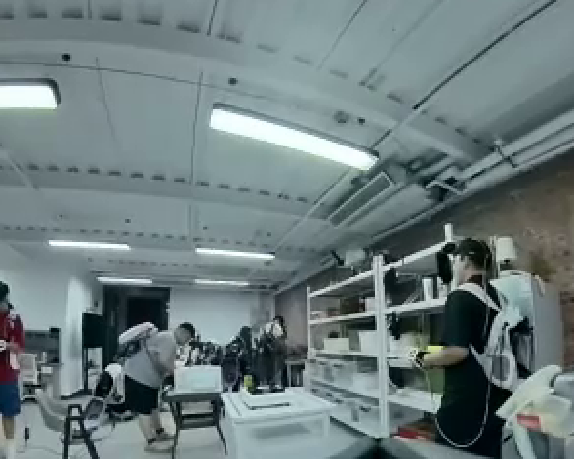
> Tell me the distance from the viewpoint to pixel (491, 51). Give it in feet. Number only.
4.9
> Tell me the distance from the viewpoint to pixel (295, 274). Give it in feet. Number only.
18.7
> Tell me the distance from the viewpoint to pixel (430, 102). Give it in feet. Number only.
6.1
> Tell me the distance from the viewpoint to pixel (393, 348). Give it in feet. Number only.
7.9
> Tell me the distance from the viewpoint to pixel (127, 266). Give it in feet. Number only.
19.1
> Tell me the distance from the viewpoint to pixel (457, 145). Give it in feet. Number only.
7.2
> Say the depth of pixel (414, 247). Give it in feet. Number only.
10.4
